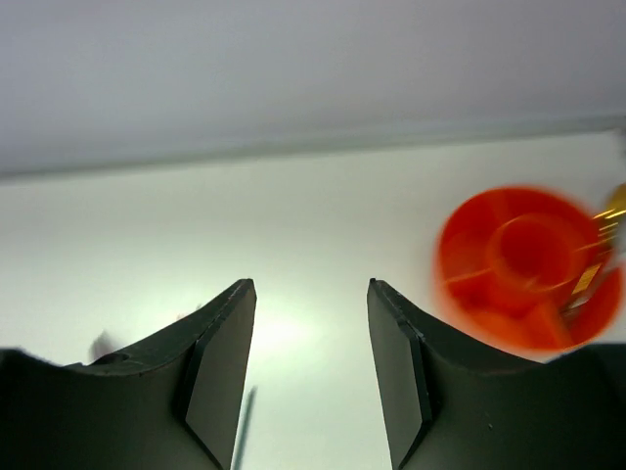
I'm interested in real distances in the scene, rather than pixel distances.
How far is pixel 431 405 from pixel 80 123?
0.612 metres

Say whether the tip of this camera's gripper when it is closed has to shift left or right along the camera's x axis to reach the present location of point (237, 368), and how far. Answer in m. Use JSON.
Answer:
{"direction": "left", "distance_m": 0.022}

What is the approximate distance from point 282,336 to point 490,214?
246mm

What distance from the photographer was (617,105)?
0.460 meters

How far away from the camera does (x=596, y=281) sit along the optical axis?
0.312 meters

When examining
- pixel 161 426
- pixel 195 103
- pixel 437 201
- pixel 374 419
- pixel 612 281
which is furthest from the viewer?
pixel 195 103

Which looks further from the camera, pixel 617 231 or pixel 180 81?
pixel 180 81

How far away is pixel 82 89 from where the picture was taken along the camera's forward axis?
0.477m

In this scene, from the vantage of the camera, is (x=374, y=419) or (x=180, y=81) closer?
(x=374, y=419)

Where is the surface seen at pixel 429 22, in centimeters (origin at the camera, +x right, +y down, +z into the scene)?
(11.8, -20.7, 37.4)

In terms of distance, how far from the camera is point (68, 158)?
60.2cm

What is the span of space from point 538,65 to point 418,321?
0.439 meters

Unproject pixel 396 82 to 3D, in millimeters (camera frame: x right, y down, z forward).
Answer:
(101, -175, 447)

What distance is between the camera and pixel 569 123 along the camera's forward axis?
0.467 meters

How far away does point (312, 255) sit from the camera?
45.6cm

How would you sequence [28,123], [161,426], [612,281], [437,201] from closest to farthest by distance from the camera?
[161,426] < [612,281] < [437,201] < [28,123]

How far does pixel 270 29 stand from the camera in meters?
0.390

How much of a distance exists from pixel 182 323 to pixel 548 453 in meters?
0.081

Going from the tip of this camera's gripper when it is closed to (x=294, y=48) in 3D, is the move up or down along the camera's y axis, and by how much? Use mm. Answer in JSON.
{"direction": "up", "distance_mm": 218}

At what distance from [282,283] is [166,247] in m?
0.166

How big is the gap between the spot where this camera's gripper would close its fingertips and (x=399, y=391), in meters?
0.062

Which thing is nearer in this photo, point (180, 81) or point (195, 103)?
point (180, 81)

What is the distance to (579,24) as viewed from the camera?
1.213 ft

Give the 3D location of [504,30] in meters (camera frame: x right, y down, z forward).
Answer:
(0.193, -0.201, 0.379)

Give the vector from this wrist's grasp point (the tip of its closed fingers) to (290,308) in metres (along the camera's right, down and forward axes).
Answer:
(-0.022, 0.064, 0.286)

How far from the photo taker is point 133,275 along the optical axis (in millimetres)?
490

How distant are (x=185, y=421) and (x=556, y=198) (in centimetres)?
36.2
